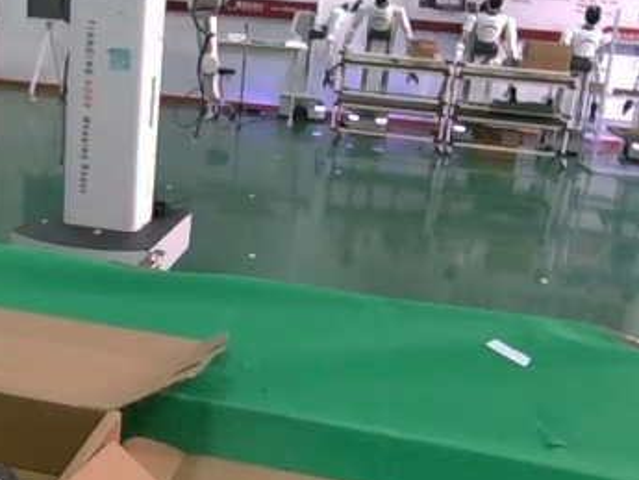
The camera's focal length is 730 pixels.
range delta the spot at pixel 86,13 minus the spot at pixel 267,310: 1.65 meters.
greater camera distance (the spot at pixel 632,249, the spot at pixel 191,236): The spot at pixel 632,249.
sensor-to-spot at pixel 356,304 distance: 0.77 meters.
the spot at pixel 332,193 distance from viewpoint: 4.46 meters.
the spot at pixel 512,227 z-depth: 4.14 meters.
est. distance the spot at pixel 191,236 to the spot at pixel 86,13: 1.27 meters.
